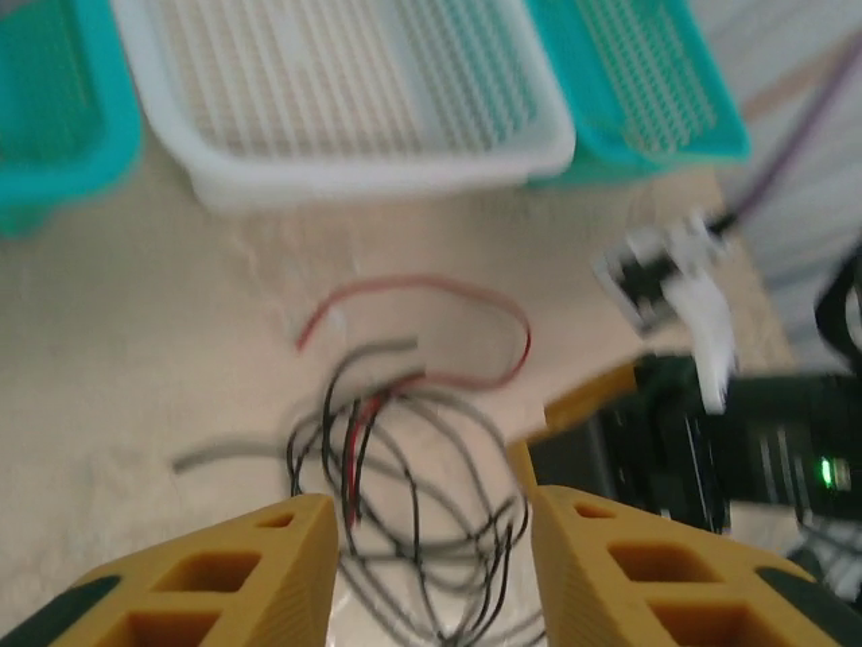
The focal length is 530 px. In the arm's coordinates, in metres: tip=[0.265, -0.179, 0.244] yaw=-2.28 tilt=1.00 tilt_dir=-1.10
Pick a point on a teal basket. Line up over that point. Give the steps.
Teal basket: pixel (70, 120)
Going straight down, the gripper lands at: (209, 543)
Gap right in the picture: about -0.100 m
Gap up in the picture: about 0.166 m
Picture right, in the arm's axes = (cos(yaw), sin(yaw)) = (cos(-2.28), sin(-2.28)) = (-0.651, -0.759)
Picture up, in the arm's axes = (-sin(yaw), cos(yaw)) = (0.759, -0.651)
Move = gap right * picture right + gap up * picture up = -0.100 * (-0.651, -0.759) + 0.166 * (0.759, -0.651) = (0.191, -0.032) m
Goal = tip + move = (0.265, -0.179) + (0.191, -0.032) = (0.456, -0.211) m
Length of the move = sqrt(0.191^2 + (-0.032)^2) = 0.194 m
Lined up already (within 0.02 m)? 0.194 >= 0.02, so no
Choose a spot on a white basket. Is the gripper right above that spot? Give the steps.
White basket: pixel (288, 101)
Going straight down, the gripper lands at: (209, 543)
Gap right in the picture: about 0.000 m
Gap up in the picture: about 0.284 m
Picture right, in the arm's axes = (cos(yaw), sin(yaw)) = (cos(-2.28), sin(-2.28)) = (-0.651, -0.759)
Picture up, in the arm's axes = (-sin(yaw), cos(yaw)) = (0.759, -0.651)
Move = gap right * picture right + gap up * picture up = 0.000 * (-0.651, -0.759) + 0.284 * (0.759, -0.651) = (0.216, -0.185) m
Goal = tip + move = (0.265, -0.179) + (0.216, -0.185) = (0.481, -0.364) m
Length of the move = sqrt(0.216^2 + (-0.185)^2) = 0.284 m
Lined up (within 0.02 m)? 0.284 >= 0.02, so no
